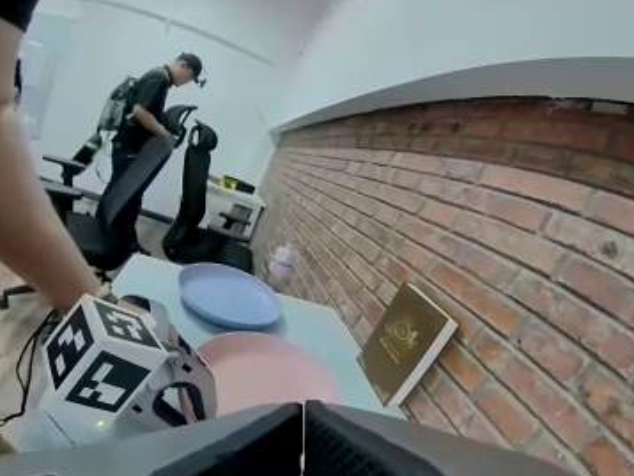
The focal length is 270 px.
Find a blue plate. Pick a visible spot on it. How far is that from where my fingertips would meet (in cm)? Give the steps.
Where the fingertips would meet: at (283, 390), depth ≈ 10.7 cm
Blue plate: at (220, 294), depth ≈ 65.0 cm
Ahead = object depth - fingertip depth = 65.0 - 10.7 = 54.3 cm
Right of the fingertips ≈ -19.2 cm
Down from the fingertips ≈ 2.1 cm
Straight-line distance = sqrt(ahead^2 + right^2 + down^2) = sqrt(54.3^2 + (-19.2)^2 + 2.1^2) = 57.6 cm
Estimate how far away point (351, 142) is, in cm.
119.3
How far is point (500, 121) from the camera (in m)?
0.492
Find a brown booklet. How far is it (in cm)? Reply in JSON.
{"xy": [413, 331], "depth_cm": 51.2}
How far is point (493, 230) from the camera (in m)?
0.468
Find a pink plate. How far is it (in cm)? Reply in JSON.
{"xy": [255, 368], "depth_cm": 47.4}
